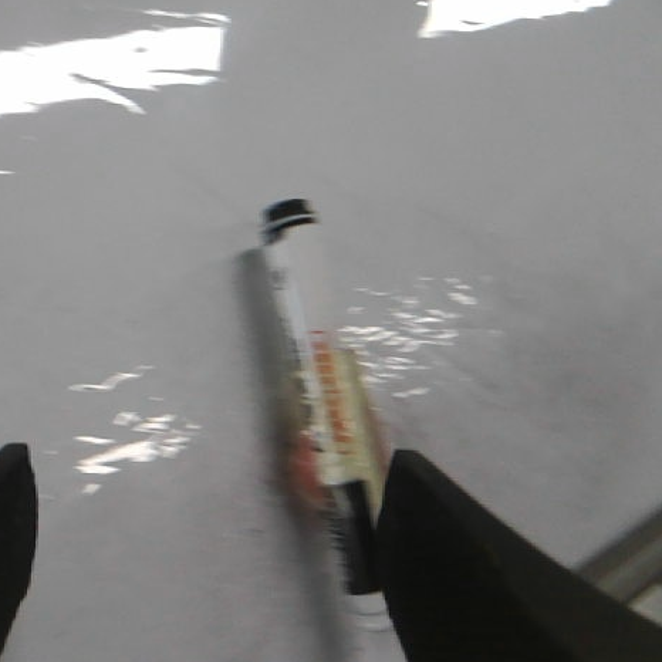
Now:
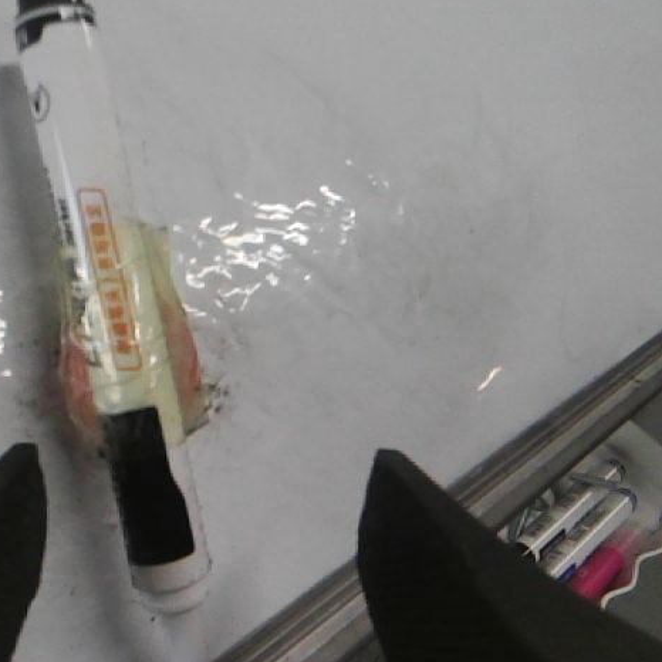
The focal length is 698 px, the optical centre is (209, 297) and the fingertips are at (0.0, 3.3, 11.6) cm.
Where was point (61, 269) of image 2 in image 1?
[292, 385]
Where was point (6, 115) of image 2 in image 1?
[251, 284]
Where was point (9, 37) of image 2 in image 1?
[253, 233]
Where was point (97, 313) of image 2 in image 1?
[321, 415]
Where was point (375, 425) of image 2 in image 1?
[530, 498]
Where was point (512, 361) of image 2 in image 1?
[650, 442]
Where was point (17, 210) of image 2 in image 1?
[258, 347]
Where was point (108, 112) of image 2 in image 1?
[326, 279]
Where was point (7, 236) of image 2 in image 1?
[253, 365]
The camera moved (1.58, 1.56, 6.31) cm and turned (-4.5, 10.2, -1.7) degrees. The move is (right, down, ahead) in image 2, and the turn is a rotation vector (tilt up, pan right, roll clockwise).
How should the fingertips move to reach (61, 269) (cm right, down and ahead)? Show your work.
Same point in image 1: (292, 385)
Lens distortion: small
With the camera's turn undone = (292, 385) rotated by (4.5, -10.2, 1.7) degrees = (165, 330)
Shift in x = 165 - 61 = 104 px
Pixels from centre = 165 - 209 = -44 px
Depth = (focal length · move right - pixels from centre · move ahead) / shift = (698 · 1.58 - (-44) · 6.31) / 104 = (1102.84 - (-277.64)) / 104 = 1380.48 / 104 = 13.3 cm
Right of the camera = (x - centre x) · depth / focal length = (61 - 209) · 13.3 / 698 = -2.8 cm
Down from the camera = (y - centre y) · depth / focal length = (269 - 297) · 13.3 / 698 = -0.5 cm
Offset = (right, down, depth) - fingertips = (-2.8, -0.5, 13.3) - (0.0, 3.3, 11.6) = (-2.8, -3.8, 1.7) cm
Between the fingers? no
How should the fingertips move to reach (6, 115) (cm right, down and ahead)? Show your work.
Same point in image 1: (251, 284)
Lens distortion: small
With the camera's turn undone = (251, 284) rotated by (4.5, -10.2, 1.7) degrees = (127, 228)
Shift in x = 127 - 6 = 121 px
Pixels from centre = 127 - 209 = -82 px
Depth = (focal length · move right - pixels from centre · move ahead) / shift = (698 · 1.58 - (-82) · 6.31) / 121 = (1102.84 - (-517.42)) / 121 = 1620.26 / 121 = 13.4 cm
Right of the camera = (x - centre x) · depth / focal length = (6 - 209) · 13.4 / 698 = -3.9 cm
Down from the camera = (y - centre y) · depth / focal length = (115 - 297) · 13.4 / 698 = -3.5 cm
Offset = (right, down, depth) - fingertips = (-3.9, -3.5, 13.4) - (0.0, 3.3, 11.6) = (-3.9, -6.8, 1.8) cm
Between the fingers? no
